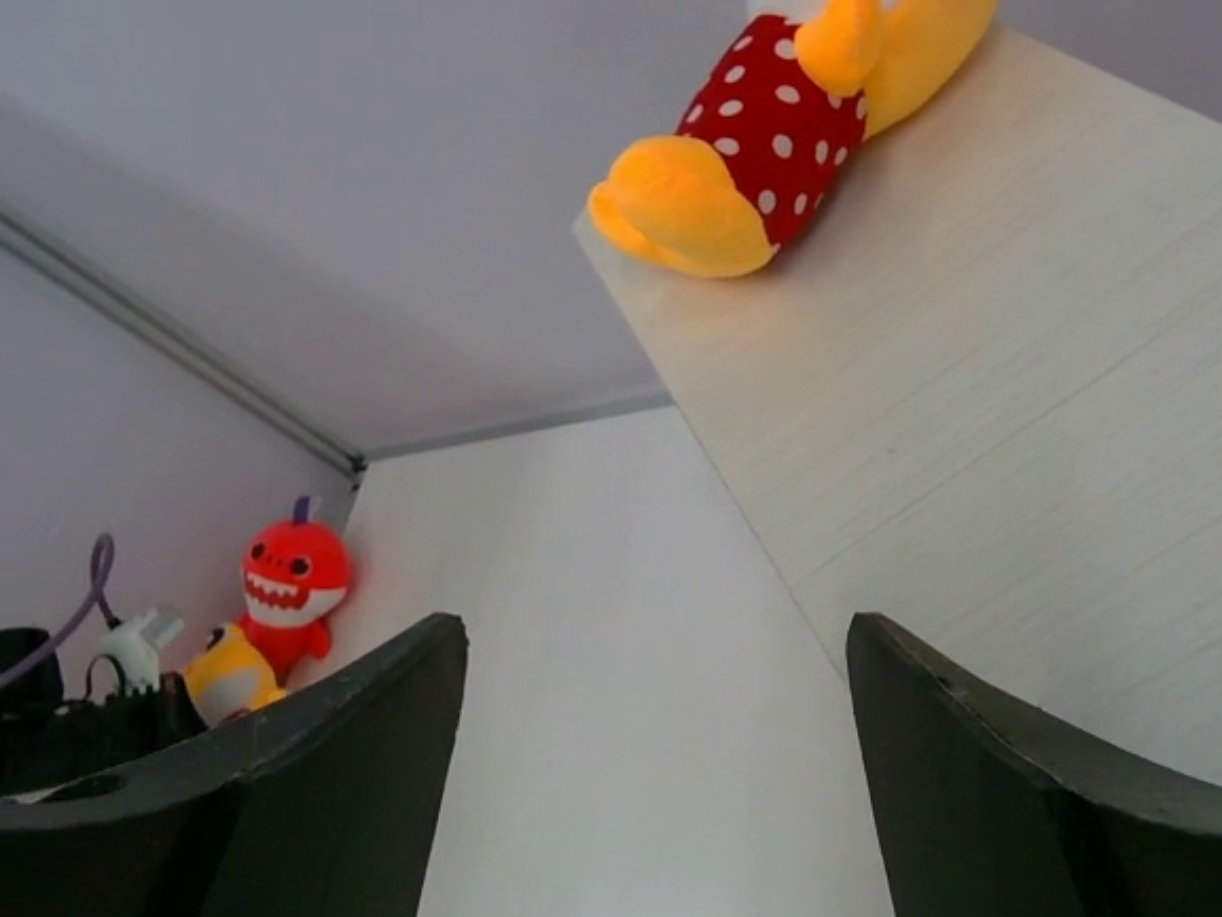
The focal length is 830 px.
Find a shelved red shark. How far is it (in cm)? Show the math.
Position in the image: (297, 562)
Endpoints: (253, 542), (329, 633)
Apparent span = sqrt((329 - 253)^2 + (633 - 542)^2) = 119 px
Actual span ≈ 12.8 cm
Depth = focal length * actual span / apparent span = 830 * 12.8 / 119 = 89.3 cm
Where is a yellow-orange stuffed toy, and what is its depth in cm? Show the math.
Position in the image: (706, 200)
Endpoints: (729, 50), (843, 160)
Apparent span = sqrt((843 - 729)^2 + (160 - 50)^2) = 158 px
Actual span ≈ 5.8 cm
Depth = focal length * actual span / apparent span = 830 * 5.8 / 158 = 30.5 cm
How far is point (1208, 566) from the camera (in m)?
0.204
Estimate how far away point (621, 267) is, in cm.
39.0
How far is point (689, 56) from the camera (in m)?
0.547
